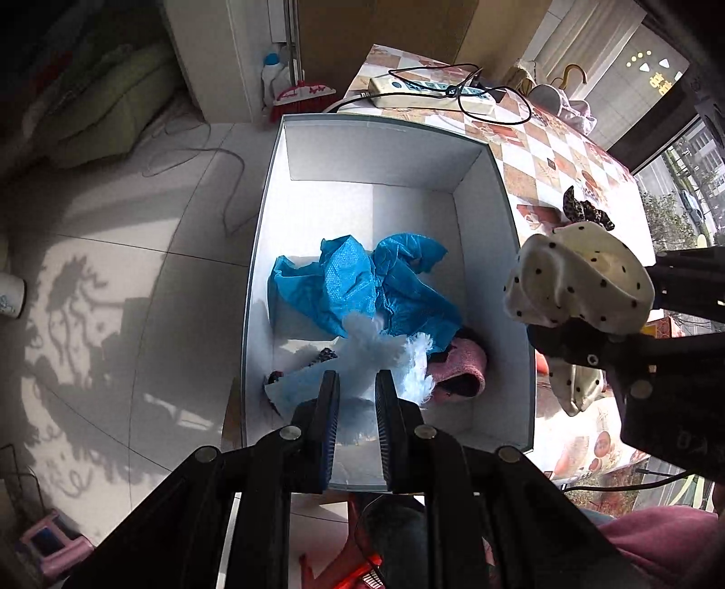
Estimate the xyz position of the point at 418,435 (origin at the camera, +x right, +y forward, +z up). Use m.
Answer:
(0.019, 0.077, -0.038)

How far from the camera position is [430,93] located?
1.047ft

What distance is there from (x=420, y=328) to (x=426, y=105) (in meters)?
0.35

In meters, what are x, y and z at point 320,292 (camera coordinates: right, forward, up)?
(-0.025, 0.195, 0.011)

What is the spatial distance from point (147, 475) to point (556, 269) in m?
1.15

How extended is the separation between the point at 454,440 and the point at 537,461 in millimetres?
290

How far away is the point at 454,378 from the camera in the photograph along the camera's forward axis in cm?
21.6

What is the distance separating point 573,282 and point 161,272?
3.455ft

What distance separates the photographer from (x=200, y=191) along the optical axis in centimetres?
87.5

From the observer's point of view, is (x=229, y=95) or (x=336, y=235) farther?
(x=229, y=95)

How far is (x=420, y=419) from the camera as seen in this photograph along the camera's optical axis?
88 mm

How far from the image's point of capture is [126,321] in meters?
0.75

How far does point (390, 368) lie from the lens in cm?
12.9

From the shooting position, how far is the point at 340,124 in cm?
21.5

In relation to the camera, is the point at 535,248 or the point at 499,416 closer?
the point at 535,248

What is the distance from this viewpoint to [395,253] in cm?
23.8

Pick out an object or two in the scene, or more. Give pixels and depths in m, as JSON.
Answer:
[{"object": "crumpled blue plastic cover", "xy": [362, 285], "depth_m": 0.206}, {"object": "white box", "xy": [494, 253], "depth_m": 0.228}]

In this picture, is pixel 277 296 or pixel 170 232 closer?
pixel 277 296
